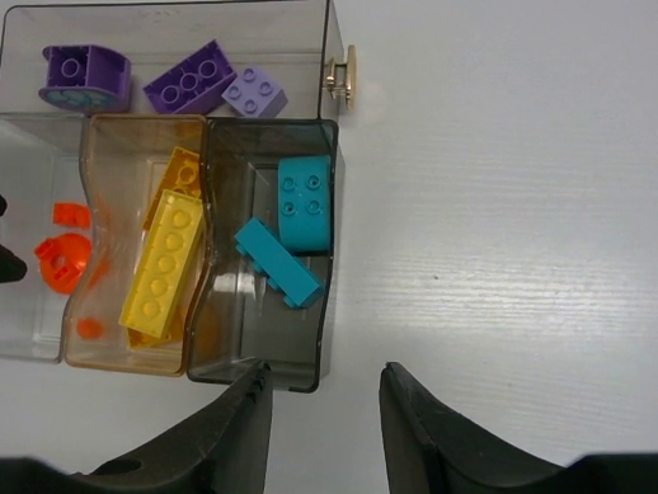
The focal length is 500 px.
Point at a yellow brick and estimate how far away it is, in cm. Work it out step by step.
Location: (170, 244)
Edges: (142, 332), (187, 197)
Size in the image = √((187 - 142)² + (332 - 197)²) = 142 px
True size ≈ 9.4 cm
Distance from the camera = focal length × true size / size in the image = 500 × 9.4 / 142 = 33.1 cm
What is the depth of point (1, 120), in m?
0.329
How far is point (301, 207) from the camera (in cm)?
31.2
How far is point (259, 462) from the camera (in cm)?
12.2
